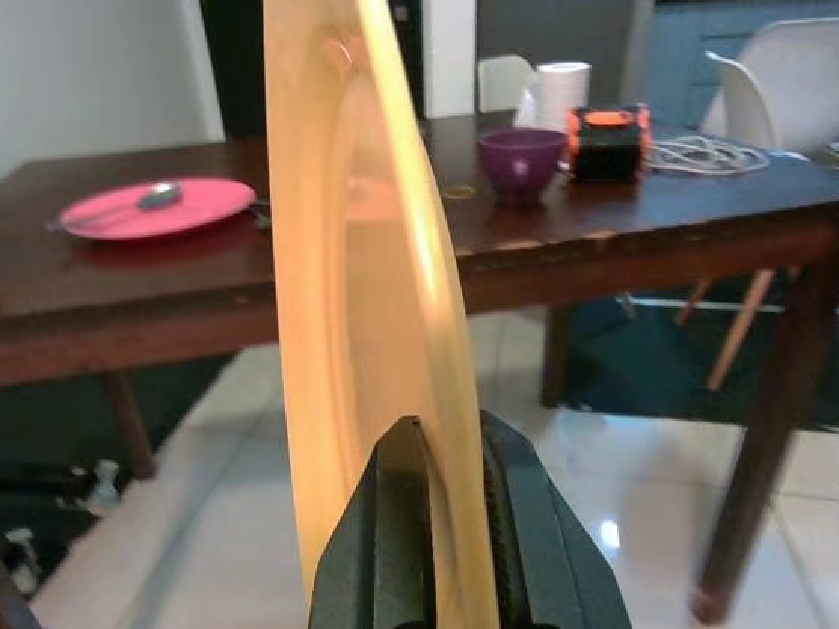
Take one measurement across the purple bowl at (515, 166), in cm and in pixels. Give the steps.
Physical size ≈ 7.5 cm
Edges: (482, 166), (557, 166)
Size in the image = 557 - 482 = 75 px
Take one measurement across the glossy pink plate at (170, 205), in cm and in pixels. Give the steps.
Physical size ≈ 19.9 cm
Edges: (64, 228), (253, 189)
Size in the image = sqrt((253 - 64)^2 + (228 - 189)^2) = 193 px
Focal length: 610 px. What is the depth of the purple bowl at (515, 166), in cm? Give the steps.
Depth = focal length * physical size / size in the image = 610 * 7.5 / 75 = 61.0 cm
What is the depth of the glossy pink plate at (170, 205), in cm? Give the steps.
Depth = focal length * physical size / size in the image = 610 * 19.9 / 193 = 62.9 cm
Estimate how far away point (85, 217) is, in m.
0.640
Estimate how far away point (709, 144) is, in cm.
72.8
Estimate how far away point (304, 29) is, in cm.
14.4
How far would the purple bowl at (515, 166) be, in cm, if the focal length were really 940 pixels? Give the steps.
Depth = focal length * physical size / size in the image = 940 * 7.5 / 75 = 94.0 cm
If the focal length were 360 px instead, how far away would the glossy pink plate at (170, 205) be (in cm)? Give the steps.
Depth = focal length * physical size / size in the image = 360 * 19.9 / 193 = 37.1 cm
